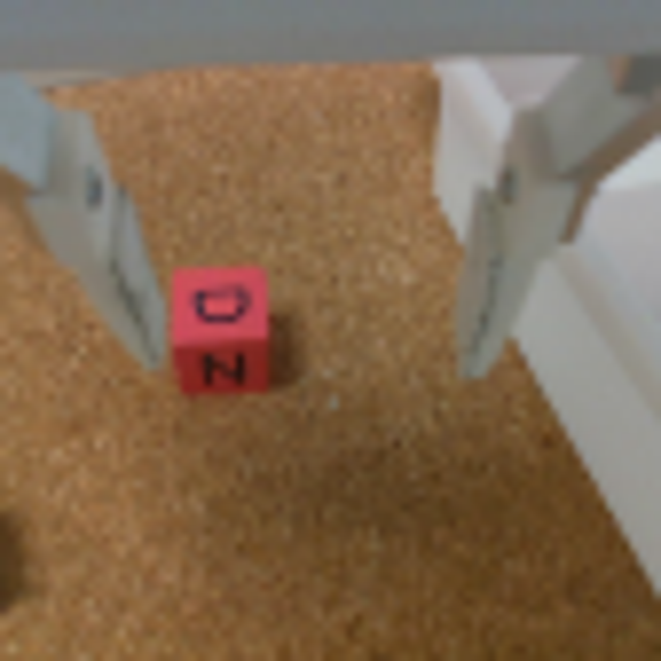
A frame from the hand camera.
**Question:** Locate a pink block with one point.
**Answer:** 224,326

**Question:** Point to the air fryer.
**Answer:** not in view

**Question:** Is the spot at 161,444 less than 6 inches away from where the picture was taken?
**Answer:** no

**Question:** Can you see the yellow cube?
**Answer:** no

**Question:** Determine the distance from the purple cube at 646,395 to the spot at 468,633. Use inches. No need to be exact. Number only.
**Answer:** can't see any purple cube

